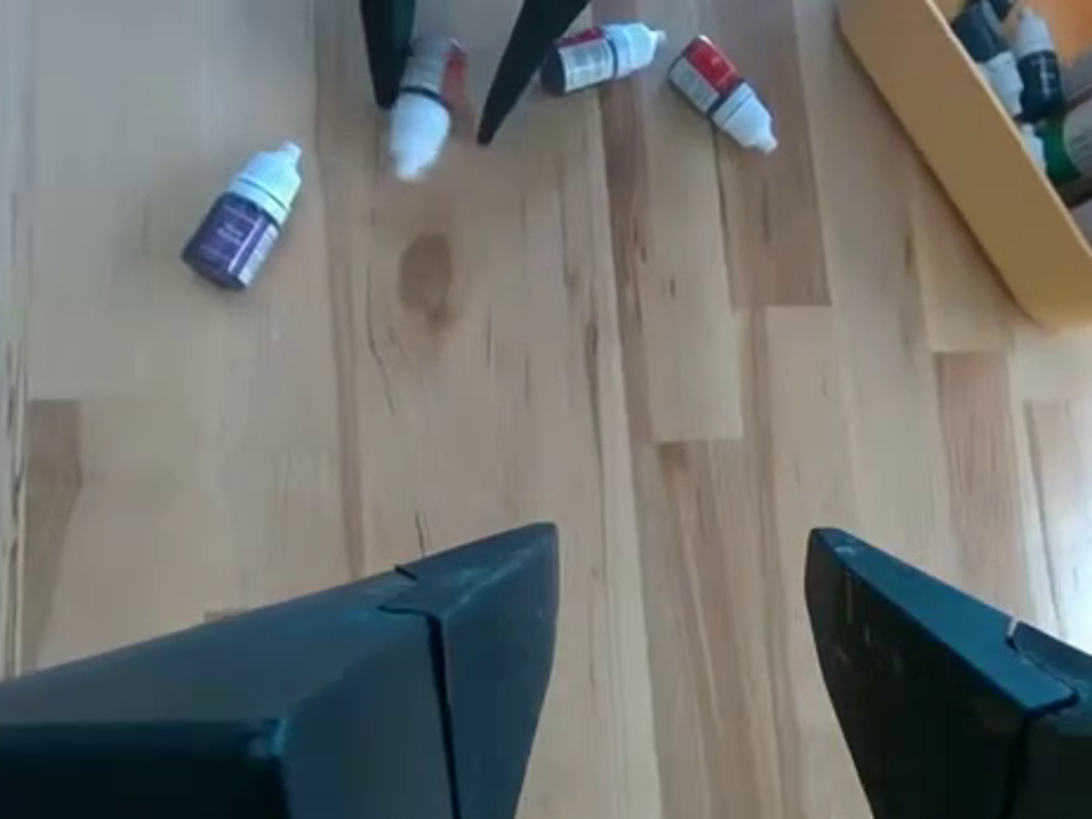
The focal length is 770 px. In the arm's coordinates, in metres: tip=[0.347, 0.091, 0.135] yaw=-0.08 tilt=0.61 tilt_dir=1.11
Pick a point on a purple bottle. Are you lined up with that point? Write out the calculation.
Purple bottle: at (225, 251)
Spot straight below the gripper: (537, 569)
Offset right in the picture ≈ -0.096 m
Offset up in the picture ≈ 0.088 m
Picture right, in the arm's axes = (cos(yaw), sin(yaw)) = (cos(-0.08), sin(-0.08)) = (0.997, -0.080)
Picture up, in the arm's axes = (-sin(yaw), cos(yaw)) = (0.080, 0.997)
Move = offset right · picture right + offset up · picture up = -0.096 · (0.997, -0.080) + 0.088 · (0.080, 0.997) = (-0.089, 0.095) m
Target = tip + move = (0.347, 0.091) + (-0.089, 0.095) = (0.258, 0.186) m
Distance to move = √((-0.089)² + 0.095²) = 0.130 m
Lined up (within 0.02 m)? 0.130 ≥ 0.02, so no
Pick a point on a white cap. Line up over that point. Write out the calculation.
White cap: at (267, 185)
Spot straight below the gripper: (537, 569)
Offset right in the picture ≈ -0.087 m
Offset up in the picture ≈ 0.110 m
Picture right, in the arm's axes = (cos(yaw), sin(yaw)) = (cos(-0.08), sin(-0.08)) = (0.997, -0.080)
Picture up, in the arm's axes = (-sin(yaw), cos(yaw)) = (0.080, 0.997)
Move = offset right · picture right + offset up · picture up = -0.087 · (0.997, -0.080) + 0.110 · (0.080, 0.997) = (-0.078, 0.117) m
Target = tip + move = (0.347, 0.091) + (-0.078, 0.117) = (0.269, 0.208) m
Distance to move = √((-0.078)² + 0.117²) = 0.141 m
Lined up already (within 0.02 m)? 0.141 ≥ 0.02, so no
